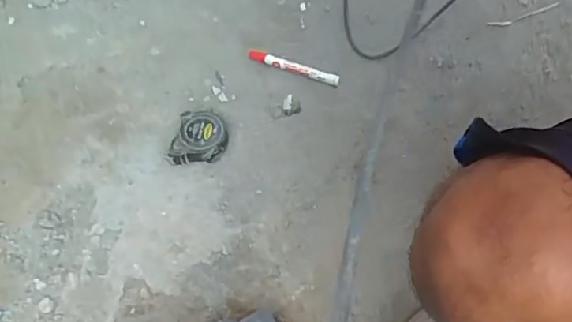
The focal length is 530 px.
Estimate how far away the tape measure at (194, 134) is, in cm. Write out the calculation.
Endpoints: (171, 142), (228, 142)
Actual size: about 8.2 cm
Size in the image = 228 - 171 = 57 px
Depth = focal length * actual size / size in the image = 530 * 8.2 / 57 = 76.2 cm
